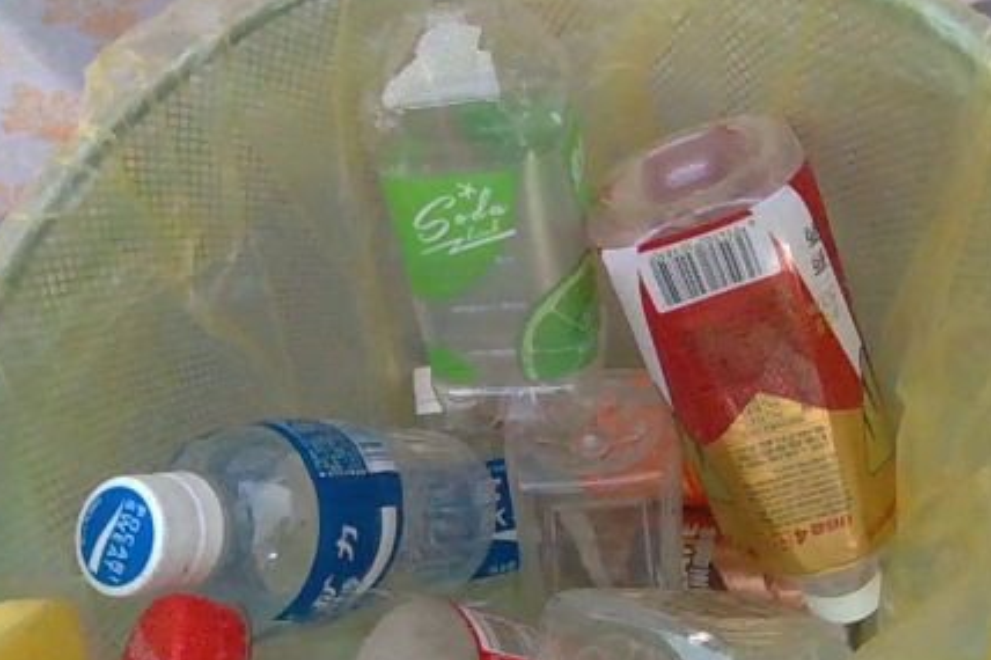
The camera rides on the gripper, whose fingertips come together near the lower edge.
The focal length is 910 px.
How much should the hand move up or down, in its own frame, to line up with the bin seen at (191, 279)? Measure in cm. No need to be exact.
4 centimetres down.
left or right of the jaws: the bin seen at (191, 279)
Left.
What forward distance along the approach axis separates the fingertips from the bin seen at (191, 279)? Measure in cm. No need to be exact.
19 centimetres.
